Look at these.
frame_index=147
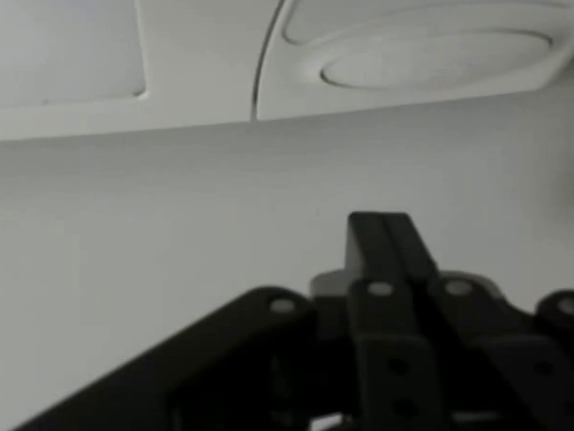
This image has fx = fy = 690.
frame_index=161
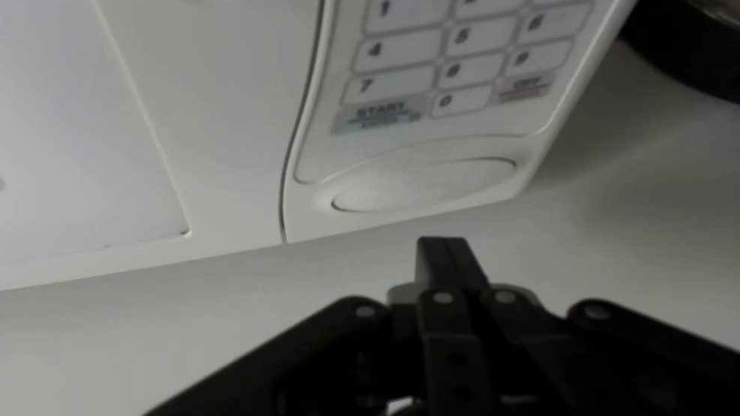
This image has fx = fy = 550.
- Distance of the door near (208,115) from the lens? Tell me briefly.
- It's 13.3 centimetres away.
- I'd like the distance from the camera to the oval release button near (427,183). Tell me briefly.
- The depth is 18.4 centimetres.
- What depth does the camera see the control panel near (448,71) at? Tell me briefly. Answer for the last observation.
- It's 14.2 centimetres away.
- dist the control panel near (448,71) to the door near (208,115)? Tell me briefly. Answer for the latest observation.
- It comes to 6.1 centimetres.
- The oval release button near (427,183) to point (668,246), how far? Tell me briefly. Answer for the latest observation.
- Around 12.2 centimetres.
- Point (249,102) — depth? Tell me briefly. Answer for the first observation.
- Somewhere near 20.1 centimetres.
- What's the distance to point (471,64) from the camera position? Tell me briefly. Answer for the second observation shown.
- Roughly 14.2 centimetres from the viewpoint.
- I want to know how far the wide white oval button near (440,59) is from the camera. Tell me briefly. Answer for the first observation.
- Somewhere near 18.8 centimetres.
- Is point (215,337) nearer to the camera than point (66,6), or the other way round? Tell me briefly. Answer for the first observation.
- Closer: point (215,337)
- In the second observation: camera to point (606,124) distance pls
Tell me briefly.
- 26.9 centimetres or so.
